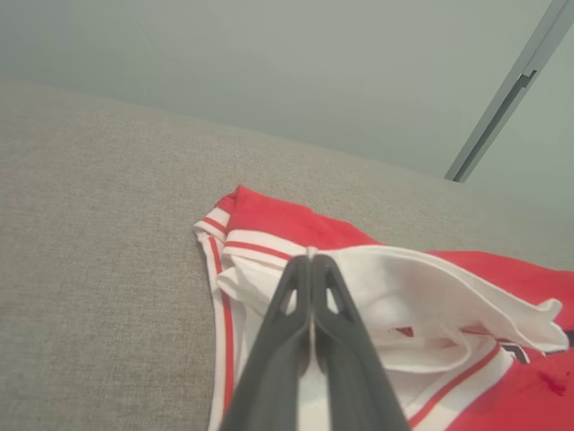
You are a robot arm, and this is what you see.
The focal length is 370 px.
Prompt: What distance separates point 329,69 from the camera? (in cm) Just the number.
Response: 65

Prompt: Estimate the distance from the camera to point 73,1. (in cm) Just the number.
Response: 56

Prompt: What's the z-distance of point 189,314 from the camera? (in cm) Just the number.
Response: 17

